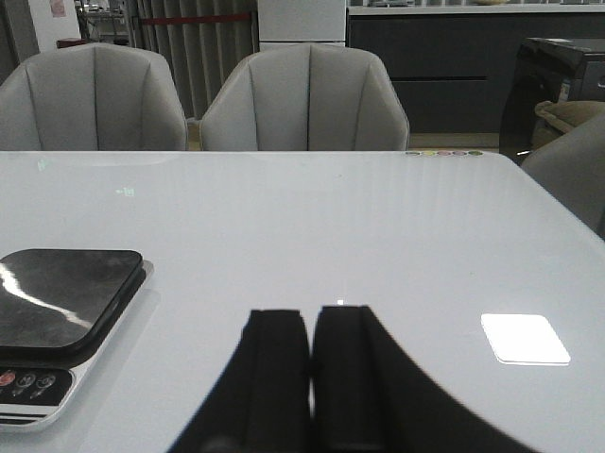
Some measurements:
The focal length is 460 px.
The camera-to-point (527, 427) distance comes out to twelve inches.
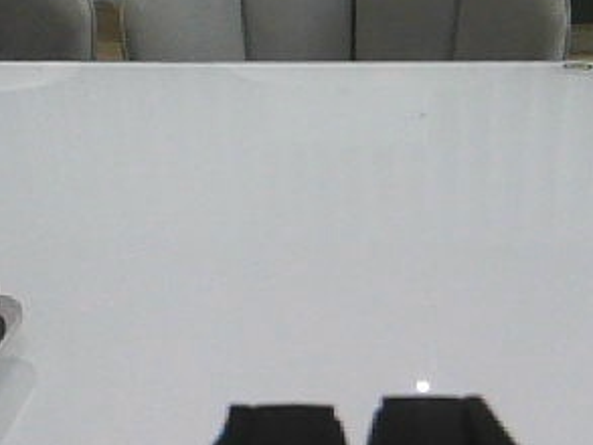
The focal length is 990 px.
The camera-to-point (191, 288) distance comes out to twenty-one inches.
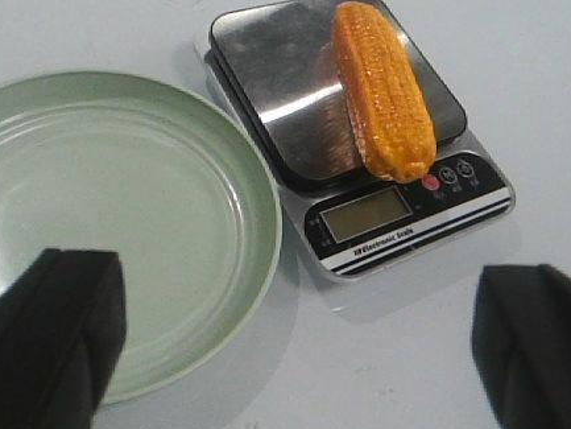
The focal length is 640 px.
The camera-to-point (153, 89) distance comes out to sixteen inches.
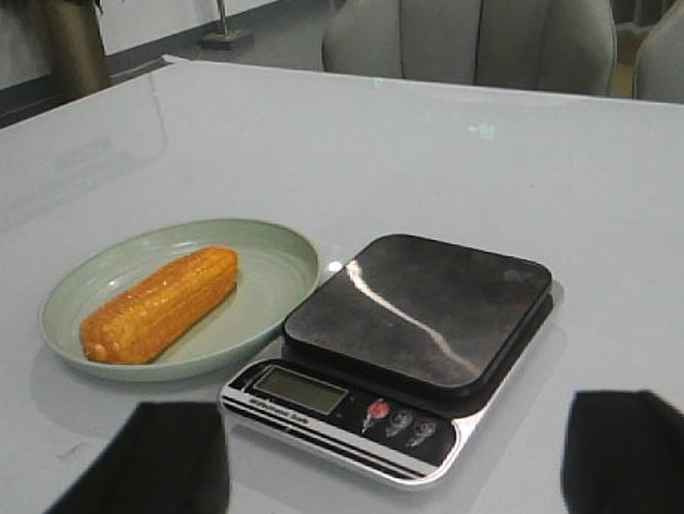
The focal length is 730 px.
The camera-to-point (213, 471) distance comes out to four inches.
